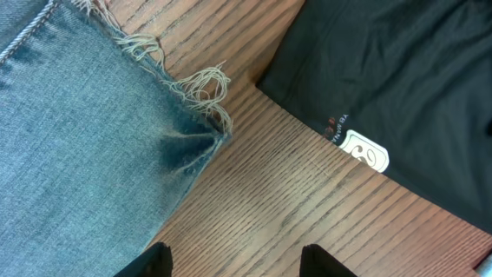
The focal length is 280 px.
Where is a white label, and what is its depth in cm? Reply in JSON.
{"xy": [357, 146], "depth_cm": 17.6}
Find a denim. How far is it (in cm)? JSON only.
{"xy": [88, 148], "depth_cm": 16.1}
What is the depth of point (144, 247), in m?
0.186
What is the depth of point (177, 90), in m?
0.156
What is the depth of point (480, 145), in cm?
18.2
